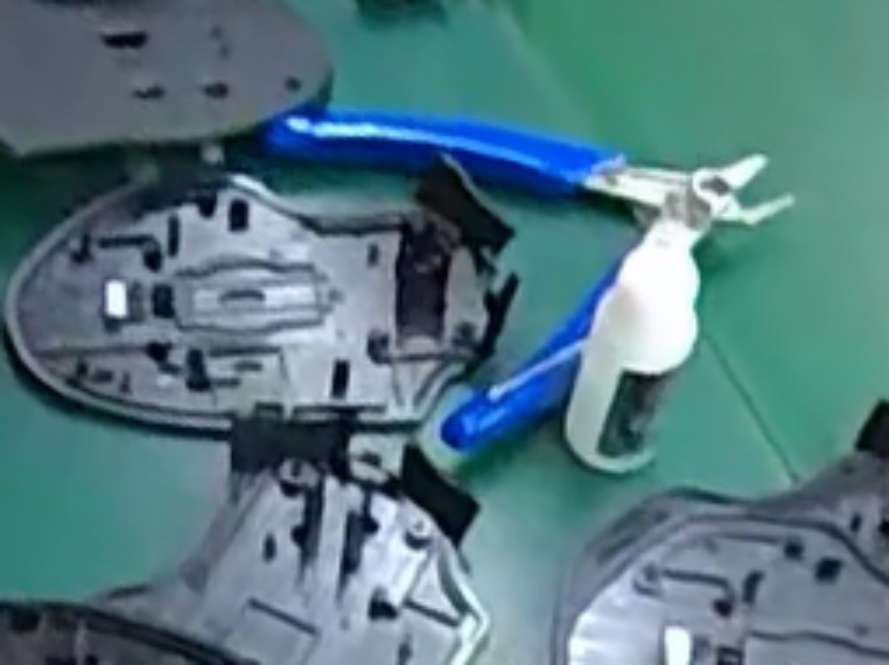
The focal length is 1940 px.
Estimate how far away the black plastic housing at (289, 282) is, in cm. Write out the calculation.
Edges: (2, 312), (517, 289)
Actual size ≈ 12.3 cm
Size in the image = sqrt((517 - 2)^2 + (312 - 289)^2) = 516 px
Distance = focal length * actual size / size in the image = 1940 * 12.3 / 516 = 46.2 cm
